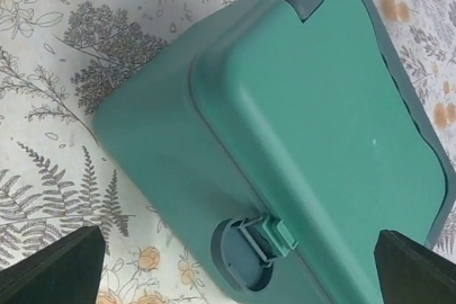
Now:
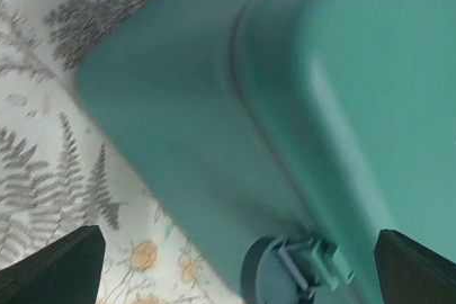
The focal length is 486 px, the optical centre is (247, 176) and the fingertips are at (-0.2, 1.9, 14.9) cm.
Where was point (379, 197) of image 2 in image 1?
[302, 177]
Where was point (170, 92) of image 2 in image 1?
[155, 118]
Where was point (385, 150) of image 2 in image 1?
[304, 145]
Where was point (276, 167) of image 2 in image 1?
[229, 161]
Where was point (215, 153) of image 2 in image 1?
[190, 160]
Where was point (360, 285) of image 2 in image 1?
[306, 254]
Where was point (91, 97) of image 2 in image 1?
[104, 132]
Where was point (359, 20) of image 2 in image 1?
[273, 58]
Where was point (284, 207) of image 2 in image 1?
[240, 194]
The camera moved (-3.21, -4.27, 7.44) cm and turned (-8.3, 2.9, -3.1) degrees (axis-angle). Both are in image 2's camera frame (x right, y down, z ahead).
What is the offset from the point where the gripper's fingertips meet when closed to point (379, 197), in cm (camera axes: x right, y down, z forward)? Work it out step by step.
In image 1: (302, 177)
Lens distortion: small
With the camera's turn undone = (302, 177) rotated by (8.3, -2.9, 3.1) degrees = (279, 109)
Disparity in x = 279 - 379 = -100 px
Pixels from centre = 279 - 247 = 32 px
Depth = (focal length * move right - pixels from centre * move ahead) / disparity = (486 * (-3.21) - 32 * 7.44) / (-100) = (-1560.06 - 238.08) / (-100) = -1798.14 / (-100) = 18.0 cm
Right of the camera = (x - centre x) * depth / focal length = (379 - 247) * 18.0 / 486 = 4.9 cm
Down from the camera = (y - centre y) * depth / focal length = (197 - 176) * 18.0 / 486 = 0.8 cm
Offset = (right, down, depth) - fingertips = (4.9, 0.8, 18.0) - (-0.2, 1.9, 14.9) = (5.1, -1.1, 3.1) cm
Is that point where the fingertips would close? no
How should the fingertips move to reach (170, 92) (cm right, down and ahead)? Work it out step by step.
In image 1: (155, 118)
Lens distortion: small
With the camera's turn undone = (155, 118) rotated by (8.3, -2.9, 3.1) degrees = (131, 38)
Disparity in y = 38 - 92 = -54 px
Pixels from centre = 38 - 176 = -138 px
Depth = (focal length * move down - pixels from centre * move ahead) / disparity = (486 * (-4.27) - (-138) * 7.44) / (-54) = (-2075.22 - (-1026.72)) / (-54) = -1048.5 / (-54) = 19.4 cm
Right of the camera = (x - centre x) * depth / focal length = (170 - 247) * 19.4 / 486 = -3.1 cm
Down from the camera = (y - centre y) * depth / focal length = (92 - 176) * 19.4 / 486 = -3.4 cm
Offset = (right, down, depth) - fingertips = (-3.1, -3.4, 19.4) - (-0.2, 1.9, 14.9) = (-2.9, -5.3, 4.5) cm
Is that point where the fingertips would close? no
